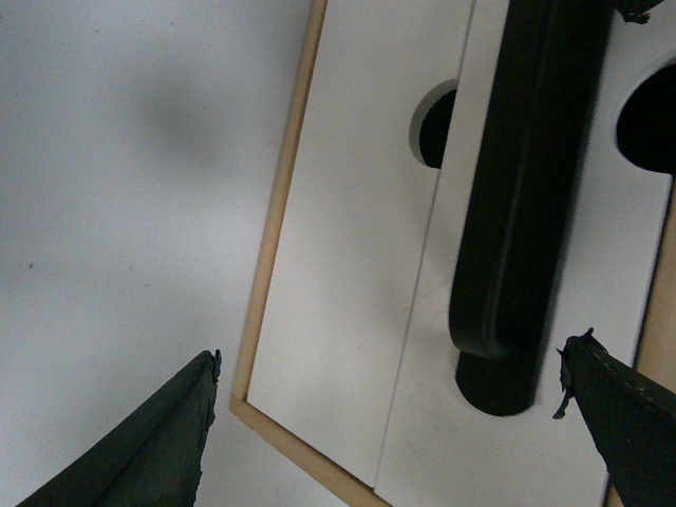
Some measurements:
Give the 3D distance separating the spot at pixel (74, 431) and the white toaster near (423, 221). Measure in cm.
Not visible

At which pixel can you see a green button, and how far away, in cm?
Can't see any green button

Find the handle and give the pixel.
(518, 190)

